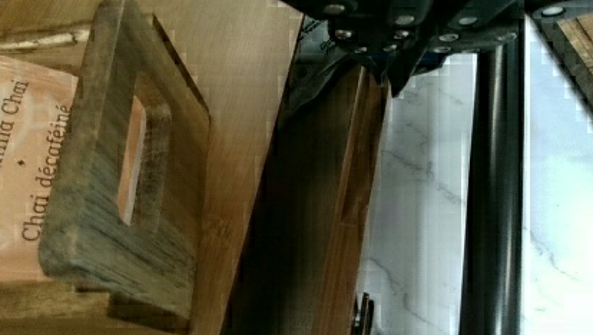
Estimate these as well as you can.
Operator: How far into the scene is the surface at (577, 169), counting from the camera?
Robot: ~26.6cm
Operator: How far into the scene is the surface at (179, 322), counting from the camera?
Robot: ~12.2cm
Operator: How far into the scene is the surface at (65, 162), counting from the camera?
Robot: ~8.5cm
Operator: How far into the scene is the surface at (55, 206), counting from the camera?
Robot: ~8.1cm
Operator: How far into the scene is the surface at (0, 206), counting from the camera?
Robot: ~10.9cm
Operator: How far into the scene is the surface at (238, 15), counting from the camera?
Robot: ~17.8cm
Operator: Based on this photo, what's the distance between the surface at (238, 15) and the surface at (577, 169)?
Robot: ~22.2cm
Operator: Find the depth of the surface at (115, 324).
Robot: ~9.4cm
